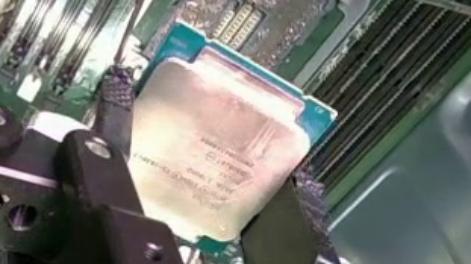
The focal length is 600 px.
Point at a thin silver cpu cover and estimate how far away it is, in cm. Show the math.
Pixel: (221, 128)
Endpoints: (138, 102), (278, 186)
Size in the image = sqrt((278 - 138)**2 + (186 - 102)**2) = 163 px
Actual size ~ 4.1 cm
Distance from the camera = focal length * actual size / size in the image = 600 * 4.1 / 163 = 15.1 cm
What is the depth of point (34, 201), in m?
0.104
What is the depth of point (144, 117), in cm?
13.9
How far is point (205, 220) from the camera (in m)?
0.156
